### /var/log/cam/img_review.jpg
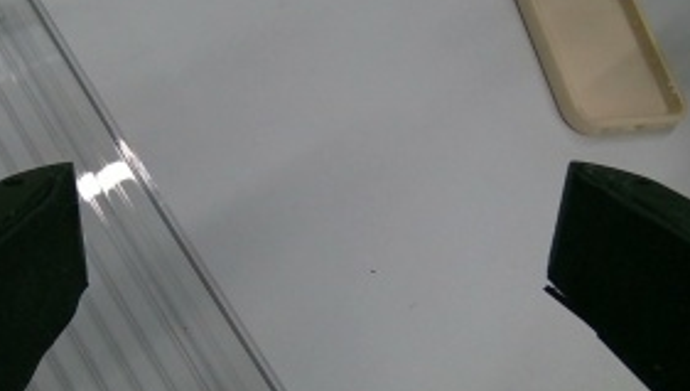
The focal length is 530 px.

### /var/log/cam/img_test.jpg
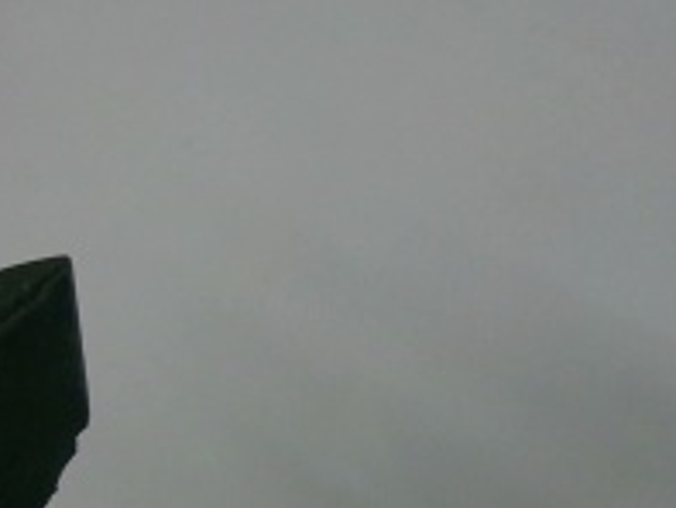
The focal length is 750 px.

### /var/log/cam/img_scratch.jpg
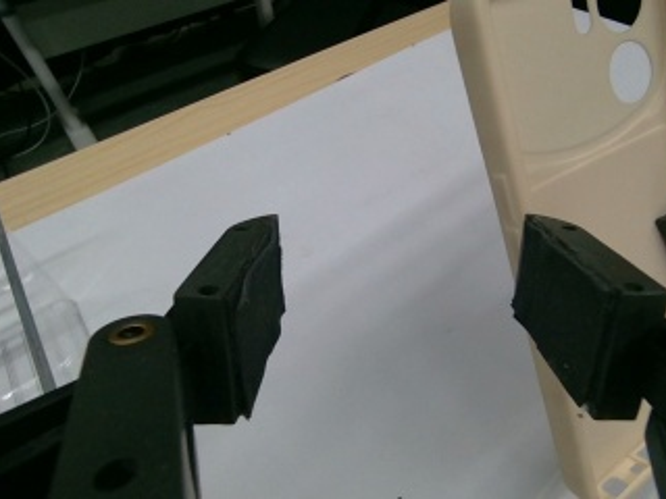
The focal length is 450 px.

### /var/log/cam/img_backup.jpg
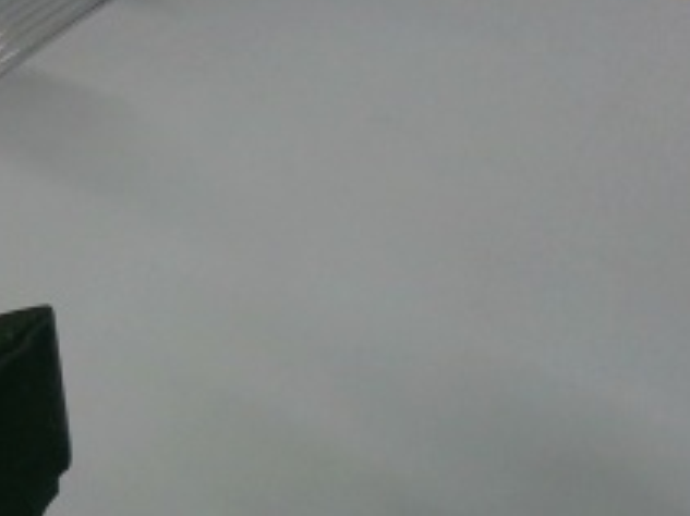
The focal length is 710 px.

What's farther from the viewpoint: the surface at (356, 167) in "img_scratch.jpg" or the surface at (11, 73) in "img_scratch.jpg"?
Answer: the surface at (11, 73) in "img_scratch.jpg"
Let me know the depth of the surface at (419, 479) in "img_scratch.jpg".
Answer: Maybe 0.188 meters.
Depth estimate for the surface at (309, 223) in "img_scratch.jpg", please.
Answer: It's about 0.294 meters away.
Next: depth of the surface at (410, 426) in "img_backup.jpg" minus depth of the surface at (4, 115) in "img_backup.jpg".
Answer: Around -0.116 meters, I think.
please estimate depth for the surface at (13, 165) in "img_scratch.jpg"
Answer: Around 1.448 meters.
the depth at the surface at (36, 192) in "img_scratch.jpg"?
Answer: Close to 0.374 meters.
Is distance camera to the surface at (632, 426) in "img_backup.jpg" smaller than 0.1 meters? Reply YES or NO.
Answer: NO
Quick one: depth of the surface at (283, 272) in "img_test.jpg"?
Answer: 0.204 meters, roughly.
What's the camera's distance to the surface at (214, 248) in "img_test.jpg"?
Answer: That's 0.212 meters.
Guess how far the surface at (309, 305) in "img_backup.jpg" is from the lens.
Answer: The depth is 0.228 meters.
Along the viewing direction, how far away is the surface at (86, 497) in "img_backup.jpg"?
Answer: 0.191 meters from the camera.
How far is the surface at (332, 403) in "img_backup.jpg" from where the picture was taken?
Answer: Close to 0.203 meters.
